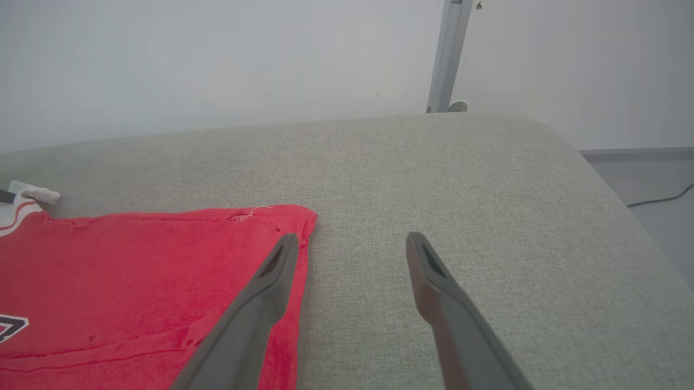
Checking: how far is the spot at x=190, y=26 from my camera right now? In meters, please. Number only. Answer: 0.425
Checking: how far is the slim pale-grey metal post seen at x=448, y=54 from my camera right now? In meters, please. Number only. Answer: 0.541
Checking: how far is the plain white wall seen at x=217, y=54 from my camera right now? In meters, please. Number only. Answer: 0.461
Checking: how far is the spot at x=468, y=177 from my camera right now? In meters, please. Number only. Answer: 0.284
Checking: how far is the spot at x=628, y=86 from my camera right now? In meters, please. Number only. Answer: 0.607
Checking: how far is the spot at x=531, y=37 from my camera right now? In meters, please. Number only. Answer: 0.532
